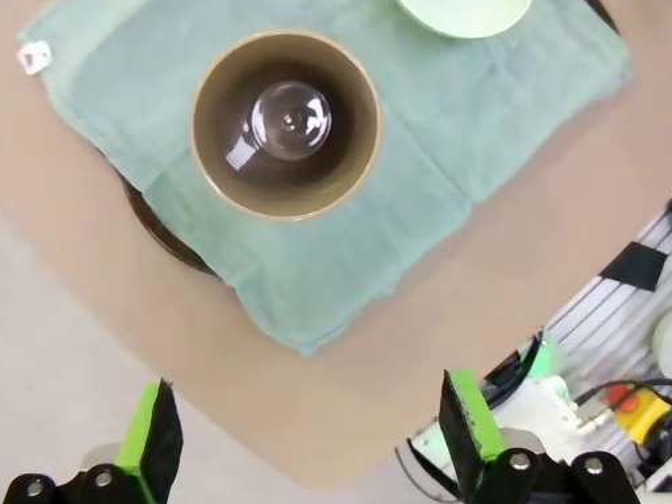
<question>Quick sanity check: pixel (80, 132) more than 20 centimetres out from the camera?</question>
<answer>yes</answer>
<question>What's the z-distance of pixel (526, 240) from the camera?</question>
<answer>Depth: 41.3 centimetres.</answer>
<question>I want to know how far pixel (95, 402) is from the camera.</question>
<answer>The depth is 126.2 centimetres.</answer>
<question>I wonder if pixel (211, 135) is further away from the camera than pixel (556, 130).</question>
<answer>no</answer>
<question>Range to pixel (648, 83)?</question>
<answer>Roughly 38.1 centimetres.</answer>
<question>How far into the scene is pixel (580, 131), counting from the camera?</question>
<answer>Around 38.9 centimetres.</answer>
<question>How far off is pixel (95, 402) from pixel (80, 132)?</question>
<answer>approx 119.3 centimetres</answer>
